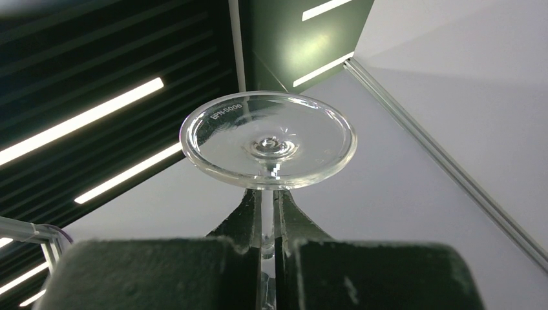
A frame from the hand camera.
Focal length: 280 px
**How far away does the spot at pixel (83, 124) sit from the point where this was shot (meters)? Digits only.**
1.85

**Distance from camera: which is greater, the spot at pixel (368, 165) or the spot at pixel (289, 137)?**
spot at pixel (368, 165)

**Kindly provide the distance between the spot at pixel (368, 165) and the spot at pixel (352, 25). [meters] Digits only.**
1.46

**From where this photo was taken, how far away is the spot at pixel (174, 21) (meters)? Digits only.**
1.70

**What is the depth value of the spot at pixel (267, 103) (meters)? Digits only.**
0.13

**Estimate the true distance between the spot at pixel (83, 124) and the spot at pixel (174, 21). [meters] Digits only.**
0.91

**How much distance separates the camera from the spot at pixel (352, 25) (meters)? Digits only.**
1.91

